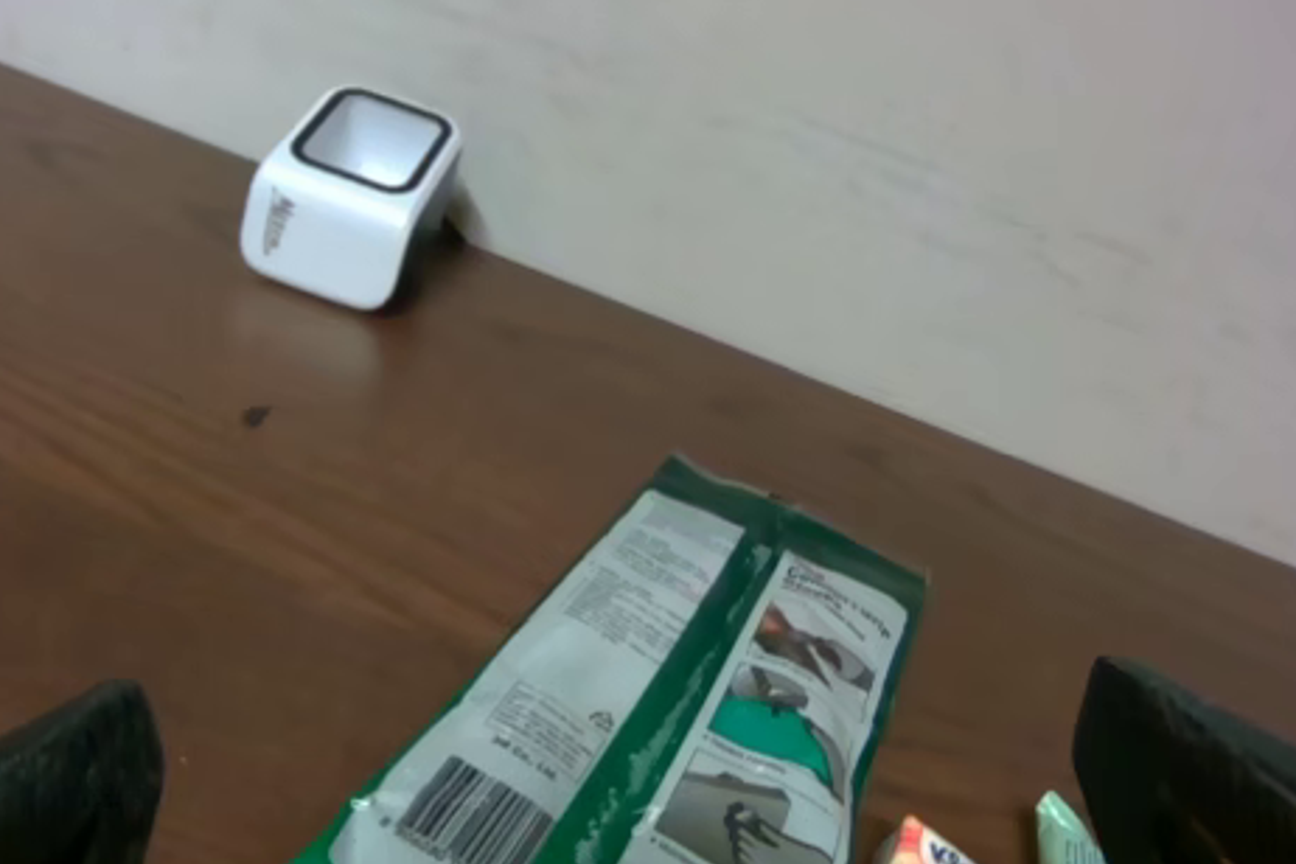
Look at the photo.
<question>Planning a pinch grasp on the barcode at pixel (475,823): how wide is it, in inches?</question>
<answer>Around 1.4 in across.</answer>
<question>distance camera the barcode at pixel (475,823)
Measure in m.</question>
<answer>That's 0.253 m.</answer>
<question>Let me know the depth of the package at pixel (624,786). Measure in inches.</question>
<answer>The camera is 10.9 in from the package at pixel (624,786).</answer>
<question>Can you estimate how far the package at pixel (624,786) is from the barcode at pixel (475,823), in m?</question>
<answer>Best guess: 0.049 m.</answer>
